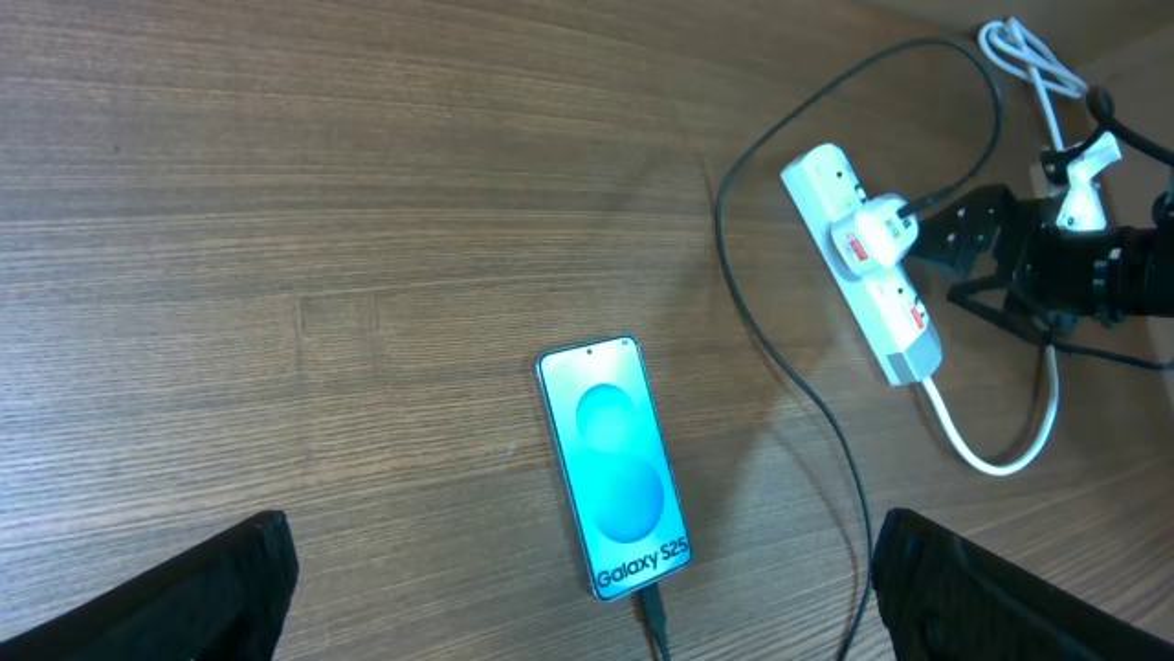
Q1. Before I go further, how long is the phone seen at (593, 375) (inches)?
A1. 5.7 in

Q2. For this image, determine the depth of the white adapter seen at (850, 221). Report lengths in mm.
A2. 445 mm

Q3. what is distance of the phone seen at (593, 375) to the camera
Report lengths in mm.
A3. 360 mm

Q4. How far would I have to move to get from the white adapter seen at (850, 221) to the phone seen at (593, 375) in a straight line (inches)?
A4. 9.4 in

